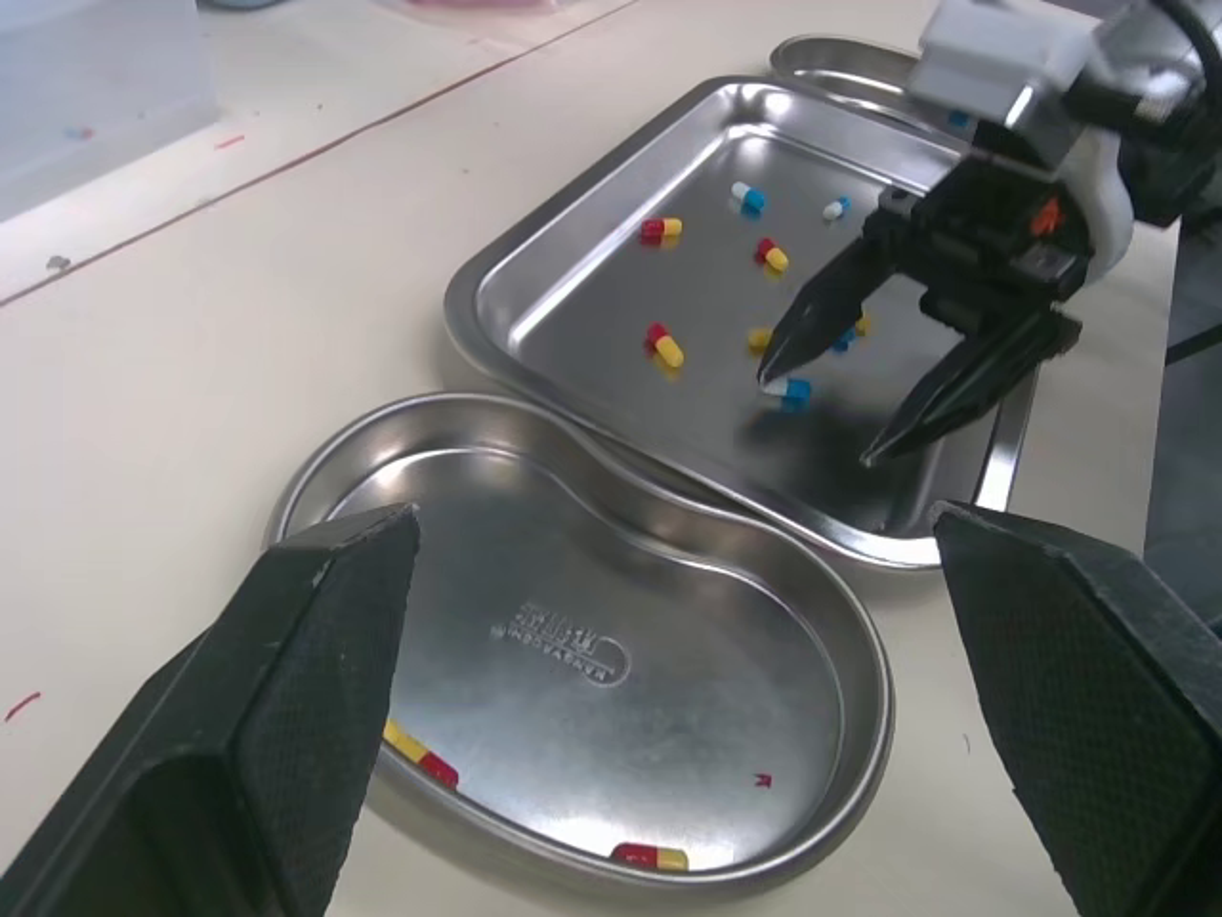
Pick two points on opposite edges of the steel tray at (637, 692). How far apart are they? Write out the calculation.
Actual size ≈ 16.7 cm
Endpoints: (278, 509), (864, 807)
Apparent size = √((864 − 278)² + (807 − 509)²) = 657 px
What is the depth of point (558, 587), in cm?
22.5
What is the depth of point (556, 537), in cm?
23.6
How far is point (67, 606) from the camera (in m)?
0.199
